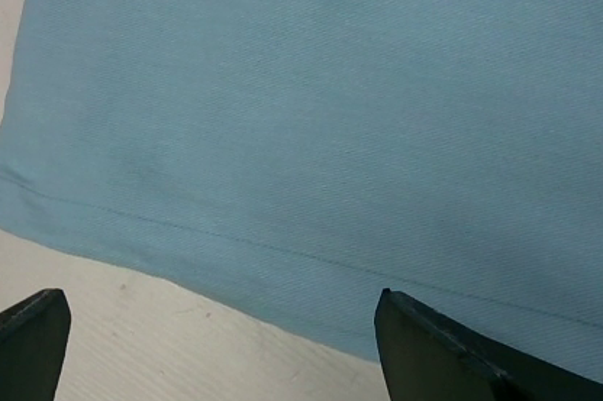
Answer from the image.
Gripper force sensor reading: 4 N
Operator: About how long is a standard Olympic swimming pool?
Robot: A standard Olympic swimming pool is 50 metres long.
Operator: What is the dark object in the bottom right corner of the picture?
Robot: It is one of the gripper's fingers.
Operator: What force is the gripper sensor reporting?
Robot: 4 N
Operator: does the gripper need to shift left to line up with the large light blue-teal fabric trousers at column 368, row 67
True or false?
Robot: False.
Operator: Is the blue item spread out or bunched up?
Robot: It is spread out mostly flat on the surface.
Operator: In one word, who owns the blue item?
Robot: Unknown
